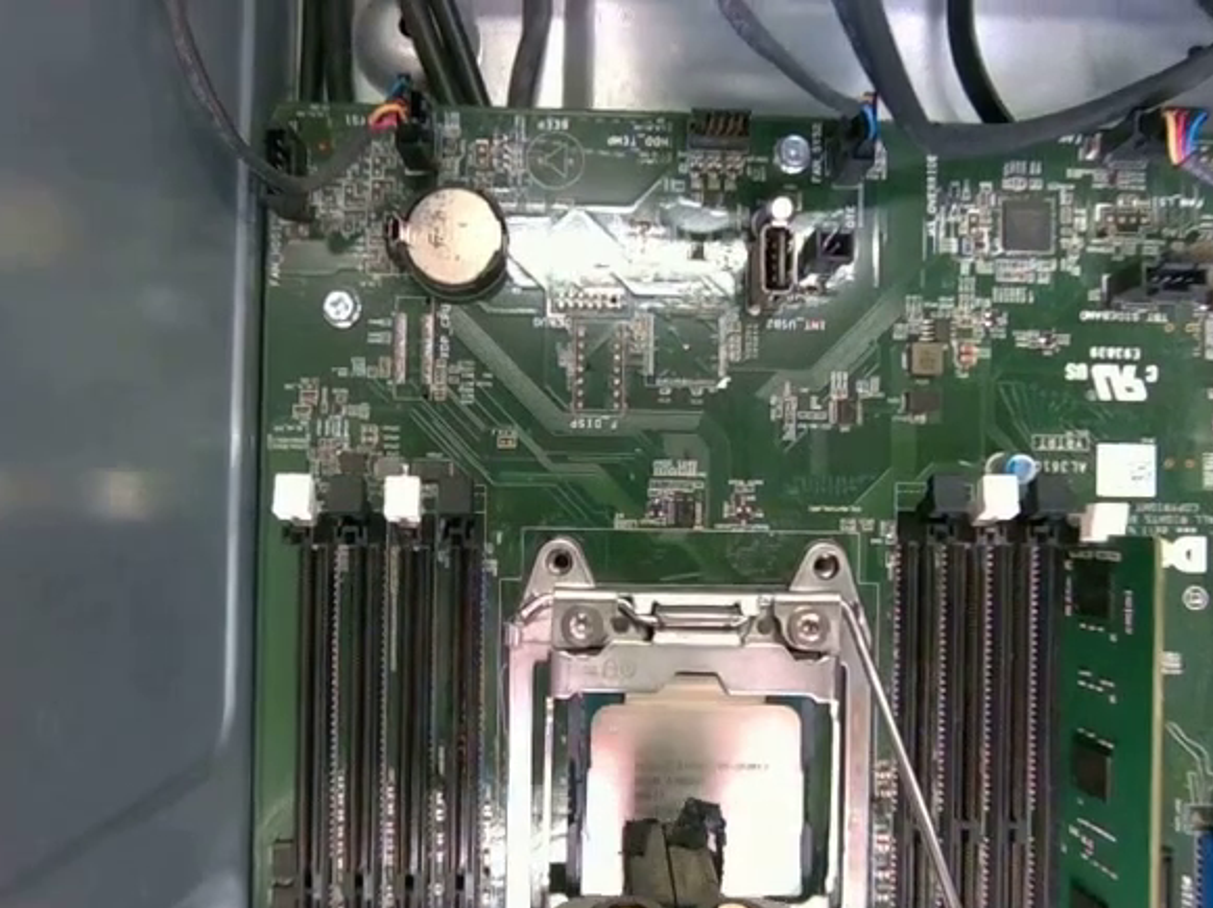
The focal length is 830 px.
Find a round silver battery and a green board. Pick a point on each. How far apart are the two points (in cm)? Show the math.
Round silver battery: at (454, 239), depth ≈ 16.8 cm
Green board: at (639, 428), depth ≈ 17.5 cm
Difference in the image plane ≈ 5.4 cm
Depth difference = 17.5 − 16.8 = 0.7 cm
Total distance = √(difference in the image plane² + depth difference²) = √(5.4² + 0.7²) = 5.4 cm
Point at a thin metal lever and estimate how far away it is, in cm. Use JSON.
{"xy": [913, 794], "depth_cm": 17.4}
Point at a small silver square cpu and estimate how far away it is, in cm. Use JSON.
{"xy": [706, 748], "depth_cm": 16.7}
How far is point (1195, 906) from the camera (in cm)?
17.9
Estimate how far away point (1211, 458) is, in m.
0.180
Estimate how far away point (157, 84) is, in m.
0.133
